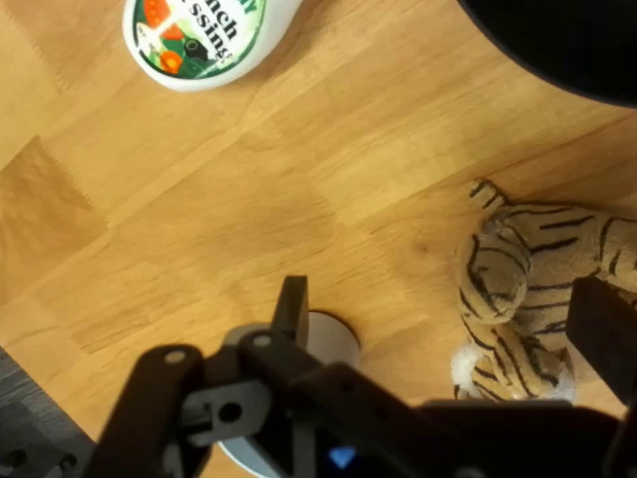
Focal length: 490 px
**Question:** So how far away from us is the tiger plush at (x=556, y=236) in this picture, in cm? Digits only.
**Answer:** 20.6

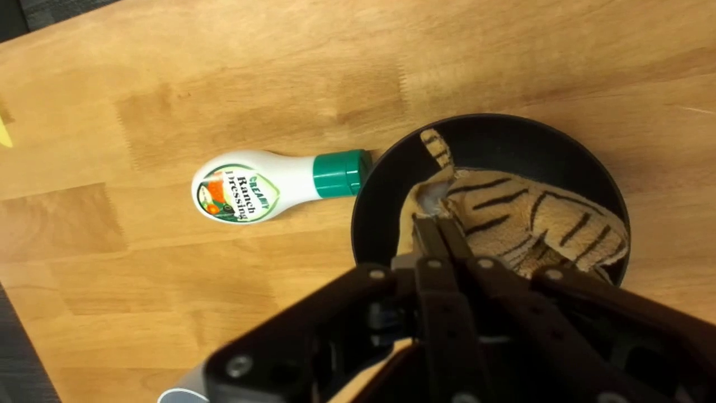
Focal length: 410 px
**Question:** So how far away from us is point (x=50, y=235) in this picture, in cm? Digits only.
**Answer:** 46.7

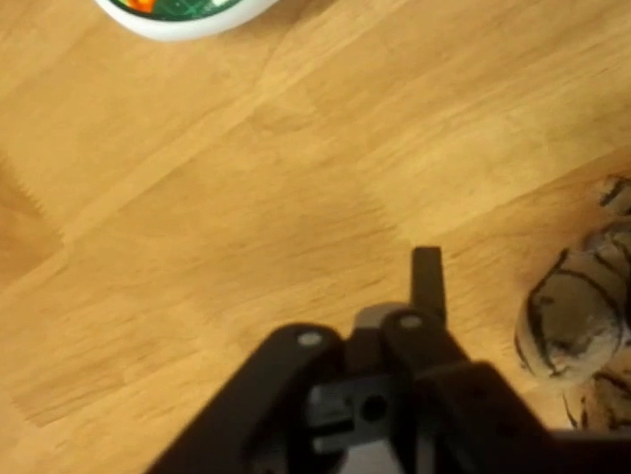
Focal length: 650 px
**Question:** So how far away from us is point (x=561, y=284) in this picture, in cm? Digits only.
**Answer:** 17.9

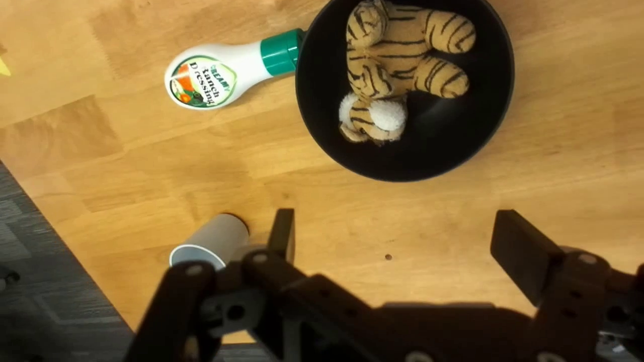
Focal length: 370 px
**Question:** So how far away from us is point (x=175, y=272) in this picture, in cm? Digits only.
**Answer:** 10.6

